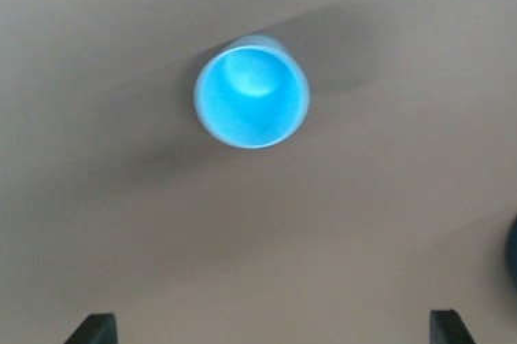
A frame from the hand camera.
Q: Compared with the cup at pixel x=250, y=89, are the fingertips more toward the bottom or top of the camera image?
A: The fingertips are closer to the bottom edge than the cup at pixel x=250, y=89.
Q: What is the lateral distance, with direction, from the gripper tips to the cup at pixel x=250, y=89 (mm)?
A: Probably 38 millimetres left.
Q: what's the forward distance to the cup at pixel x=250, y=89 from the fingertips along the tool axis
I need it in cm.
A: 30.0 centimetres from the fingertips.
